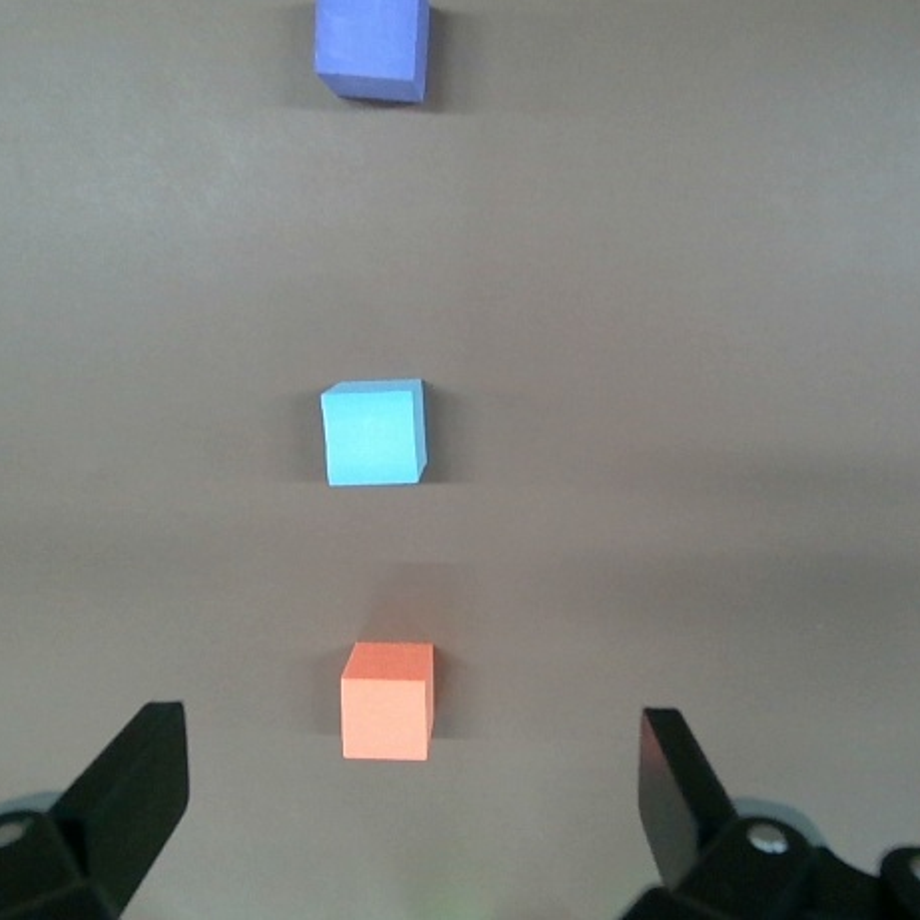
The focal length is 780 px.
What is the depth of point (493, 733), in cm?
60.9
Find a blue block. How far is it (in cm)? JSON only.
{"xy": [372, 436], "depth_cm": 49.3}
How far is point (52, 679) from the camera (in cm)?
61.0
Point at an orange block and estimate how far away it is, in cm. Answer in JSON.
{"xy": [390, 699], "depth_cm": 54.4}
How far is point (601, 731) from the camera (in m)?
0.61
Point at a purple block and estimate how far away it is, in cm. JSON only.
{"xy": [372, 30], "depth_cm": 44.8}
